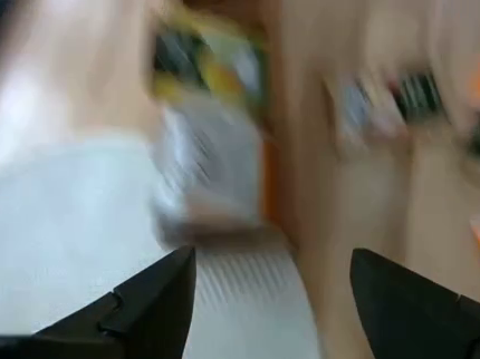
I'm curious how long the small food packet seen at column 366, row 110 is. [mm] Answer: 74
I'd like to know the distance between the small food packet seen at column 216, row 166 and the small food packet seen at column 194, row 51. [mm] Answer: 86
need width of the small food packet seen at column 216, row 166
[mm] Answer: 70
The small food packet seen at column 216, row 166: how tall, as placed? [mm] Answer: 80
